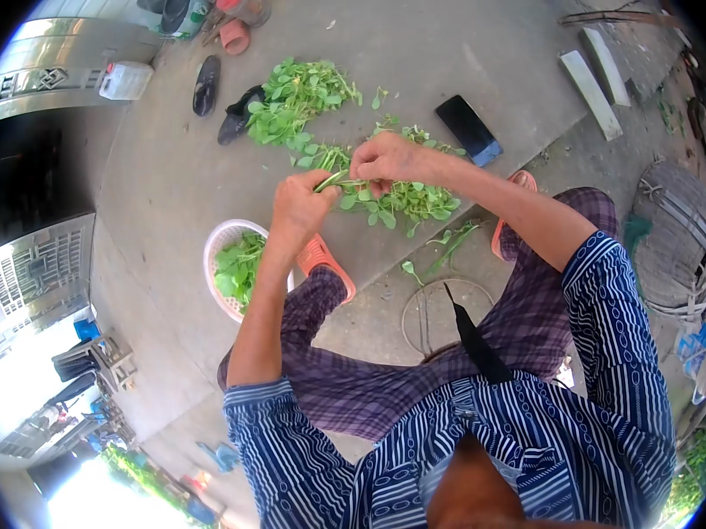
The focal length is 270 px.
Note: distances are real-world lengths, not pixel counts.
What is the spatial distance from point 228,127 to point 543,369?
889mm

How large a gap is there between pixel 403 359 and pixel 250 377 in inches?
24.28

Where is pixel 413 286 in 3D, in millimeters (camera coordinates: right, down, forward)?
(162, 59, 709)

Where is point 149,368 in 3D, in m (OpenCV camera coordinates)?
(-1.208, 0.603, 1.180)

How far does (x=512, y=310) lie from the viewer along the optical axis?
0.317 meters

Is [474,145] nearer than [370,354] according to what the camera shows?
Yes

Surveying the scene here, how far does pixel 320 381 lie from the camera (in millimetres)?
358

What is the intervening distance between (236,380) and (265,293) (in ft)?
0.352

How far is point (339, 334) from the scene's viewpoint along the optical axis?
0.816 meters

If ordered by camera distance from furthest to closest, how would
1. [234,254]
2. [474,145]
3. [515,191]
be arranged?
[234,254] → [474,145] → [515,191]

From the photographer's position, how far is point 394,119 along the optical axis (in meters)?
0.538

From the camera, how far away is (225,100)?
0.650 metres

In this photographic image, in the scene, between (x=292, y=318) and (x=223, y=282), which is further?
(x=223, y=282)

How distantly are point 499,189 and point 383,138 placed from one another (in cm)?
13.7

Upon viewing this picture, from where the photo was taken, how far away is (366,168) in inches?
11.41

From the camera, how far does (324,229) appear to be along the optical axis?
68.2 cm

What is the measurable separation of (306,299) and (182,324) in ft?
2.517

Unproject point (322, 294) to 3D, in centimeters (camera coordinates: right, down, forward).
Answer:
(-6.6, 6.6, 58.7)

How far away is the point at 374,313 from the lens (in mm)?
761

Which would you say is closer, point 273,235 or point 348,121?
point 273,235

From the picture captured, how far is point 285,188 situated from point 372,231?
1.263ft

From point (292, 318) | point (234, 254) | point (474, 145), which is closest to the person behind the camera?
point (292, 318)

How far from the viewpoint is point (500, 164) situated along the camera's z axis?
497 millimetres
